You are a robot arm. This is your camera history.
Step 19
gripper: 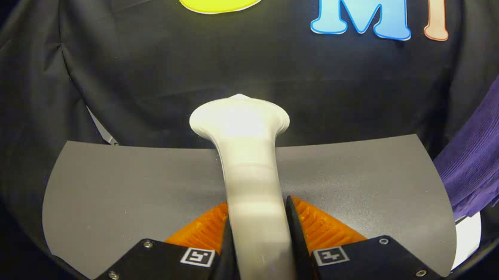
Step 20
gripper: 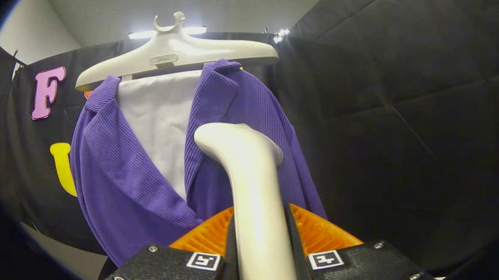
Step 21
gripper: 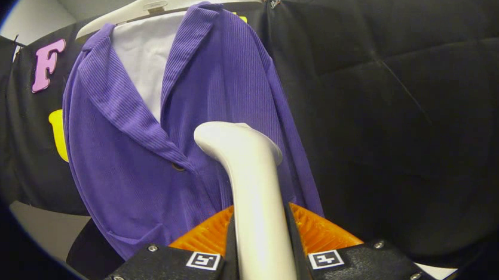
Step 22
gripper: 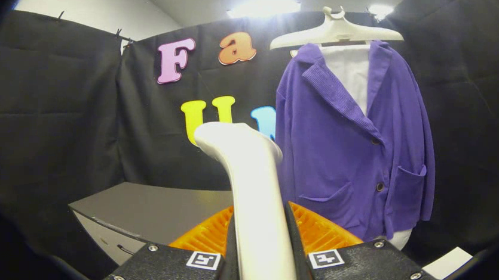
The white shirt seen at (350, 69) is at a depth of 0.387 m.
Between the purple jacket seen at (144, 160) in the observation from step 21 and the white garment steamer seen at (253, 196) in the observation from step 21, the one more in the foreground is the white garment steamer.
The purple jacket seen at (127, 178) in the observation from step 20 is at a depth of 0.201 m.
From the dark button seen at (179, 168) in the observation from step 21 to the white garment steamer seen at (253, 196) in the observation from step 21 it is 0.141 m.
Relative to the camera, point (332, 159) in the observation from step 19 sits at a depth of 0.188 m.
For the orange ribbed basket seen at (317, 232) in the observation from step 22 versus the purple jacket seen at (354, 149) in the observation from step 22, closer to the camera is the orange ribbed basket.
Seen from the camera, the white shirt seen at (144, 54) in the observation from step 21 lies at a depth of 0.235 m.
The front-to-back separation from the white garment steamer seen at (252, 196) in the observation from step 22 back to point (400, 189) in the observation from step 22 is 0.214 m.
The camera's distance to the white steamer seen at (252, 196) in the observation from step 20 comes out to 0.120 m.
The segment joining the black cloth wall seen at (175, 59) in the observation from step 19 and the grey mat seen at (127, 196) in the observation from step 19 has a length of 0.531 m.
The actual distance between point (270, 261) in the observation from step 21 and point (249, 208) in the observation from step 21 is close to 0.042 m.
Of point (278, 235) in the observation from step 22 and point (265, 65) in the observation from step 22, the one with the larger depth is point (265, 65) in the observation from step 22.
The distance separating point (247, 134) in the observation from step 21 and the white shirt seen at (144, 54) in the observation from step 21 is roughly 0.223 m.
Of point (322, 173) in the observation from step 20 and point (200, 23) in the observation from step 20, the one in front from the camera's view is point (322, 173) in the observation from step 20.
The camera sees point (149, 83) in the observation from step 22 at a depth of 1.045 m.
